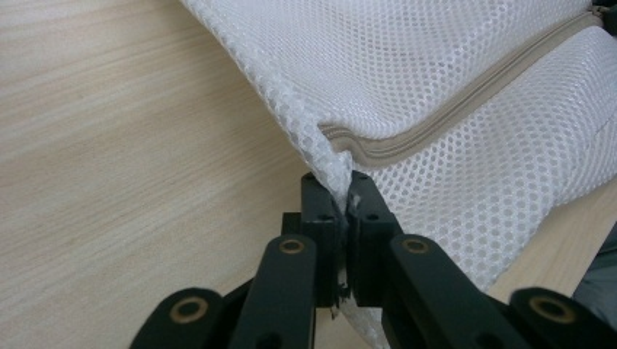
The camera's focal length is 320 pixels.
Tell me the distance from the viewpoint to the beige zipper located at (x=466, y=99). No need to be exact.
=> Around 162 millimetres
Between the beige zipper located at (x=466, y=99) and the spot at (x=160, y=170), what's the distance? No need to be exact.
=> Around 151 millimetres
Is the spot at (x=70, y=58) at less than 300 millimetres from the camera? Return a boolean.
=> True
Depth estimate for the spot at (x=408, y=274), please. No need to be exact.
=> Around 60 millimetres
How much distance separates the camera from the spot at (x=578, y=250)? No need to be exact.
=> Around 176 millimetres
